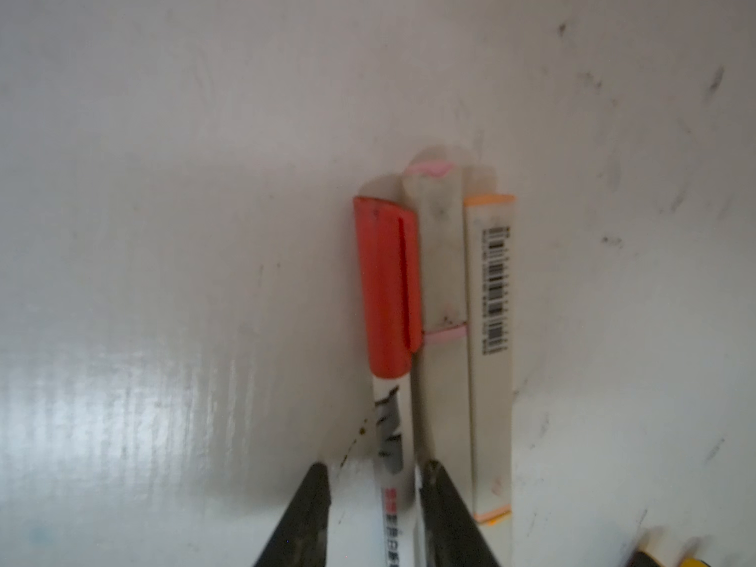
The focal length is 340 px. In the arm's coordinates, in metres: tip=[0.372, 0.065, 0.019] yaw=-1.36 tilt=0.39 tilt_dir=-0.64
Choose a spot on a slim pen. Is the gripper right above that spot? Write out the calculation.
Slim pen: at (385, 415)
Going straight down, the gripper lands at: (372, 480)
Offset right in the image ≈ 0.003 m
Offset up in the image ≈ 0.020 m
Image right, in the arm's axes = (cos(yaw), sin(yaw)) = (cos(-1.36), sin(-1.36)) = (0.209, -0.978)
Image up, in the arm's axes = (-sin(yaw), cos(yaw)) = (0.978, 0.209)
Move = offset right × image right + offset up × image up = 0.003 × (0.209, -0.978) + 0.020 × (0.978, 0.209) = (0.020, 0.001) m
Target = tip + move = (0.372, 0.065) + (0.020, 0.001) = (0.392, 0.066) m
Distance to move = √(0.020² + 0.001²) = 0.02002 m
Lined up (within 0.02 m)? 0.02002 ≥ 0.02, so no
